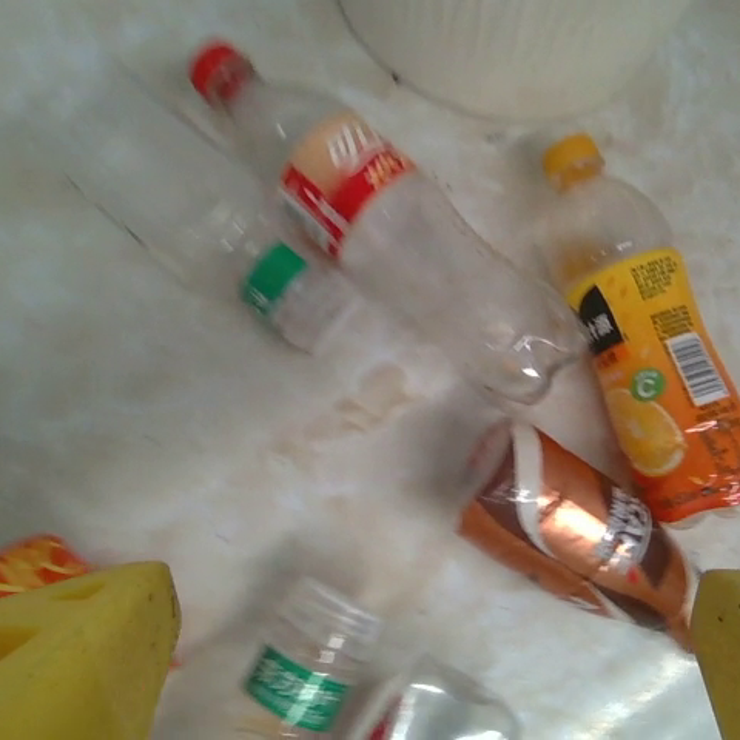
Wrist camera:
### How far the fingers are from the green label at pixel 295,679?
16.6 centimeters

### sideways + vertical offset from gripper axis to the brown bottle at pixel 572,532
right: 5.6 centimeters and down: 9.5 centimeters

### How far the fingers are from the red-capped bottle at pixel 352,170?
22.7 centimeters

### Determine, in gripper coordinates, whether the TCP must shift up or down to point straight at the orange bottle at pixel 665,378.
down

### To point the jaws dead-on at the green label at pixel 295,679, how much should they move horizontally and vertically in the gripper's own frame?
left: 5.3 centimeters and down: 13.2 centimeters

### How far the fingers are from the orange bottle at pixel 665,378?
21.3 centimeters

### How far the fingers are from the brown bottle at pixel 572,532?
16.7 centimeters

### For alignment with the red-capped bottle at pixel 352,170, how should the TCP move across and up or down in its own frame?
left: 3.8 centimeters and up: 3.4 centimeters

